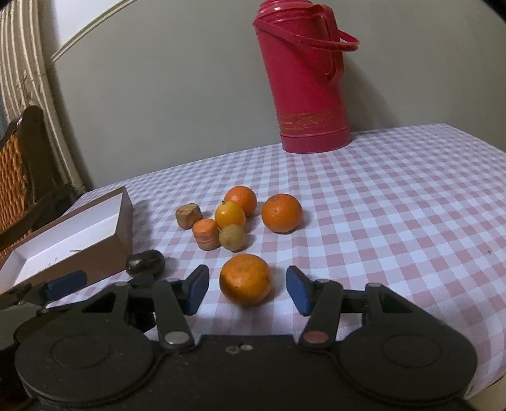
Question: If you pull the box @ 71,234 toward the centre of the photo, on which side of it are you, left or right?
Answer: right

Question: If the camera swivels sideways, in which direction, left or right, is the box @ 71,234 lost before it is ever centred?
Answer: right

